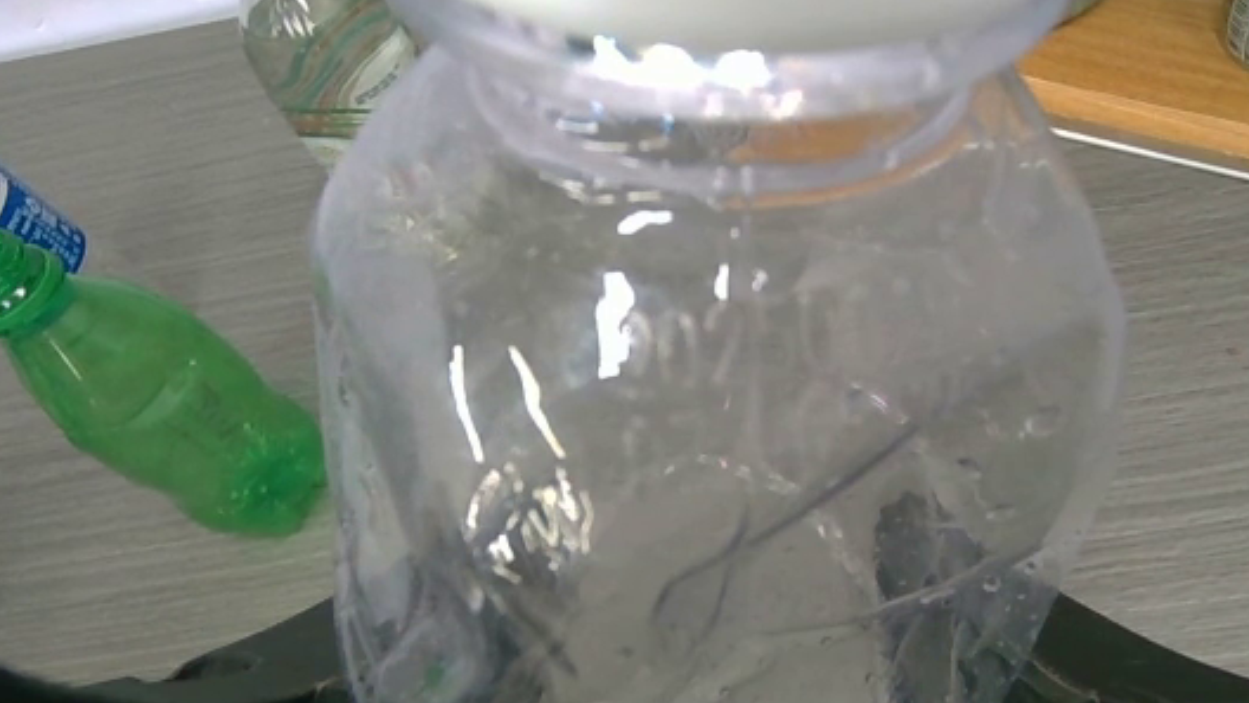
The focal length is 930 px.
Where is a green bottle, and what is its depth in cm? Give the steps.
Location: (145, 389)
Edges: (92, 453), (181, 308)
Apparent size = √((181 − 92)² + (453 − 308)²) = 170 px
True size ≈ 5.6 cm
Depth = focal length × true size ÷ apparent size = 930 × 5.6 ÷ 170 = 30.6 cm
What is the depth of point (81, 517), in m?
0.408
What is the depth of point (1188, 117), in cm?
41.0
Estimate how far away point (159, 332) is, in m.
0.303
